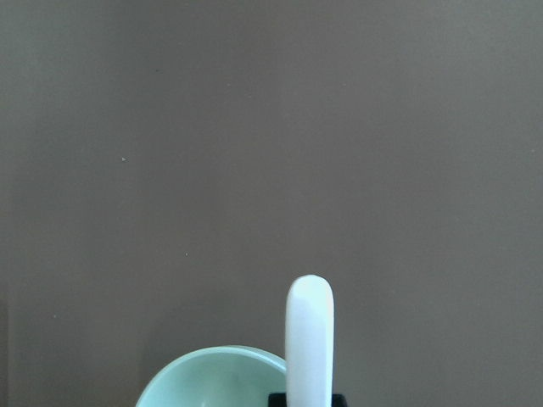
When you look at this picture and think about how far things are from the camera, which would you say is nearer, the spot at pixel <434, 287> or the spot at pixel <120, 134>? The spot at pixel <434, 287>
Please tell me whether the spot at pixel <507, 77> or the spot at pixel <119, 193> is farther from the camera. The spot at pixel <119, 193>
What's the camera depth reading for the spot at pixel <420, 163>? About 10 in
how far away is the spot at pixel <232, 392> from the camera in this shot About 11 in
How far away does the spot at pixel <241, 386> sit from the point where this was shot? About 11 in
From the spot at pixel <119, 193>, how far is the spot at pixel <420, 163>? About 9 in
